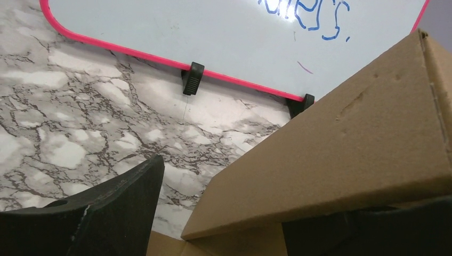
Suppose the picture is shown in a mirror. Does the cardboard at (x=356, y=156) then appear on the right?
no
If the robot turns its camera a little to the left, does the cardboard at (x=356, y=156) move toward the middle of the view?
no
